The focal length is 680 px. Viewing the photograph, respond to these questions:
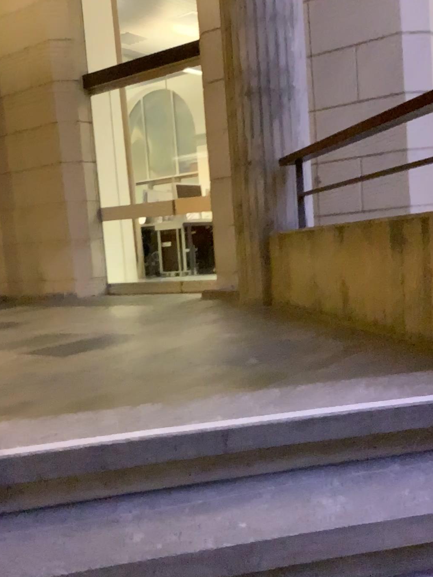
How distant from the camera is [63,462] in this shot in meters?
1.62

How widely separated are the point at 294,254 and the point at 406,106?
4.79 ft

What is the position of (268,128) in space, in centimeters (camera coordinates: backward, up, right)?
(-439, 101, 33)

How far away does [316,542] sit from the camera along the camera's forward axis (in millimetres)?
1435

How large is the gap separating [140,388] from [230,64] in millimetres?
3019

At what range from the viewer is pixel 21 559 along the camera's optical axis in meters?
1.37

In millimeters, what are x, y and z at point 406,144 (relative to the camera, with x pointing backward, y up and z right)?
(-4844, 997, 1323)

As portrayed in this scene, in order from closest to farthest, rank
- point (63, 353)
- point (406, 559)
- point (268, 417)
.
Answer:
point (406, 559) → point (268, 417) → point (63, 353)

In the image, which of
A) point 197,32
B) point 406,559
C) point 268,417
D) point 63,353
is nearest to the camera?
point 406,559

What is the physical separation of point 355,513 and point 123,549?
51cm

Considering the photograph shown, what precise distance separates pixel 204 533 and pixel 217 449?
1.02 ft

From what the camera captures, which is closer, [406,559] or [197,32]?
[406,559]

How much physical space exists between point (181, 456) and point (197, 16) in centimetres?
373

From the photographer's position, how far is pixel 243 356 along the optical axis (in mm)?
2669

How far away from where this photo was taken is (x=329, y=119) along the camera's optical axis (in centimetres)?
505

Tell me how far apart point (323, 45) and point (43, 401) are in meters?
3.81

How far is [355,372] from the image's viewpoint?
223cm

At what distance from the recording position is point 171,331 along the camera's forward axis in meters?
3.53

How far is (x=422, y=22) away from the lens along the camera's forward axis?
477 cm

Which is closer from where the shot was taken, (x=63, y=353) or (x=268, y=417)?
(x=268, y=417)

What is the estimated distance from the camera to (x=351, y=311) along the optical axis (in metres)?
3.23

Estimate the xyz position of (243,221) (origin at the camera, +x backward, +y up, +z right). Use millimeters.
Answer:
(-4613, 444, 176)
